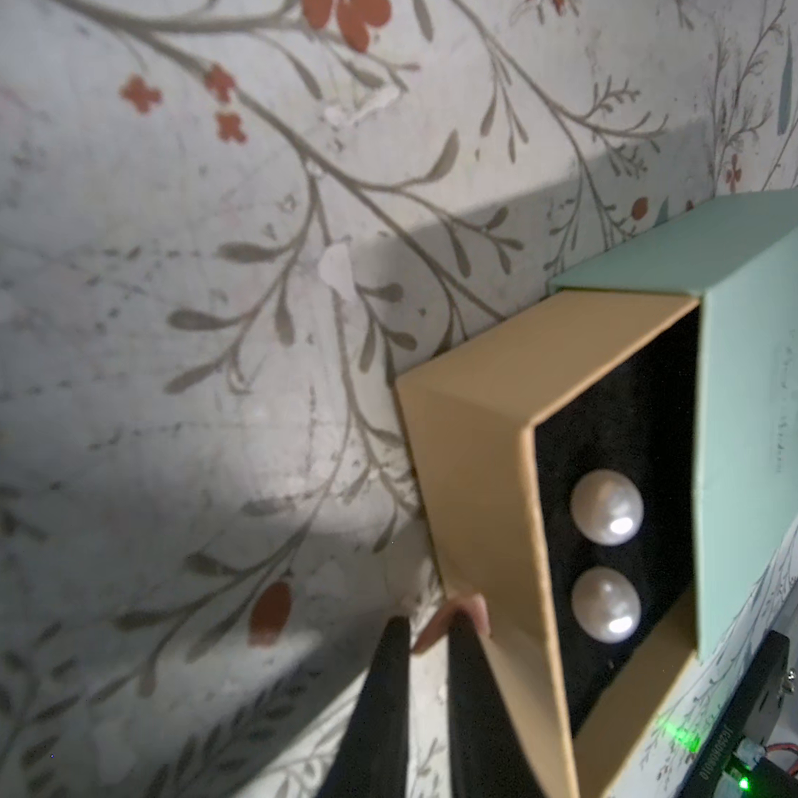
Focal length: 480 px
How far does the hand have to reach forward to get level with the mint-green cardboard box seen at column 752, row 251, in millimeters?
36 millimeters
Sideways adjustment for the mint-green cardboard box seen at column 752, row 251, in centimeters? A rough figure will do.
Right: 7 centimeters
